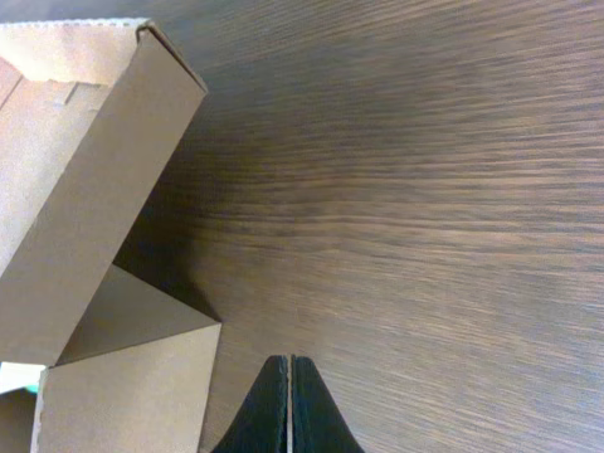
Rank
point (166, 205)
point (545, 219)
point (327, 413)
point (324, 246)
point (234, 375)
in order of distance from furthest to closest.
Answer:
point (166, 205), point (234, 375), point (324, 246), point (545, 219), point (327, 413)

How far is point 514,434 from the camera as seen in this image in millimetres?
157

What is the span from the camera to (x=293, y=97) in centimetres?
21.2

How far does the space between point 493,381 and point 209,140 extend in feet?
0.64

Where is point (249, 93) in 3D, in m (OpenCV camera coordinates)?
(-0.030, -0.075, 0.229)

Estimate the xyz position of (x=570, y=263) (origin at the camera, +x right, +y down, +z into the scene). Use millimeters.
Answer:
(96, 13, 147)

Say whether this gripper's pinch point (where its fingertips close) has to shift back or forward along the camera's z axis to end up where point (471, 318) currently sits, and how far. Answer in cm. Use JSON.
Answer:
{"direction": "forward", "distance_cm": 7.1}

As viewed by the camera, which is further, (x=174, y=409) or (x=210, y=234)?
(x=210, y=234)

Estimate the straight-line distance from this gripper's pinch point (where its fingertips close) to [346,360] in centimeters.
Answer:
10.9

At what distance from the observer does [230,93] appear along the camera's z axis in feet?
0.78

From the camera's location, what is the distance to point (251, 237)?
229 millimetres

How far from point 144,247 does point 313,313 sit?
14.3cm

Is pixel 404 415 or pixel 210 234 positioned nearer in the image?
pixel 404 415

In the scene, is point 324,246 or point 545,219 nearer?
point 545,219

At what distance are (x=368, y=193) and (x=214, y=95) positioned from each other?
0.12m

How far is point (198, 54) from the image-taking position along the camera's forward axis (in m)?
0.25

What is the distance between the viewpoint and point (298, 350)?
21.2 centimetres

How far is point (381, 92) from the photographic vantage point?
18.6cm

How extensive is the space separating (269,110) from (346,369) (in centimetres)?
14.0

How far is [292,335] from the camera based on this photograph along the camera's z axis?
0.701 ft

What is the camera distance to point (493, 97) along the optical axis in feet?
0.53

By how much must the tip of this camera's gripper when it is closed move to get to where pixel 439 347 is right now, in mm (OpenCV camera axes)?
(61, 16, 78)

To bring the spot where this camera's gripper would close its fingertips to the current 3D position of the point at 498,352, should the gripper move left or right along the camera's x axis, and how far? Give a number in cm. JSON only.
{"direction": "right", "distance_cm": 7.9}

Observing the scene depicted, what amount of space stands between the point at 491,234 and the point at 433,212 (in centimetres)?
2.4

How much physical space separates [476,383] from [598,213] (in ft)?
0.26

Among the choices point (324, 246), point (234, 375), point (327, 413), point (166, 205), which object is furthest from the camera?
point (166, 205)

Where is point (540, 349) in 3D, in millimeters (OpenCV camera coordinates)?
(88, 45, 152)
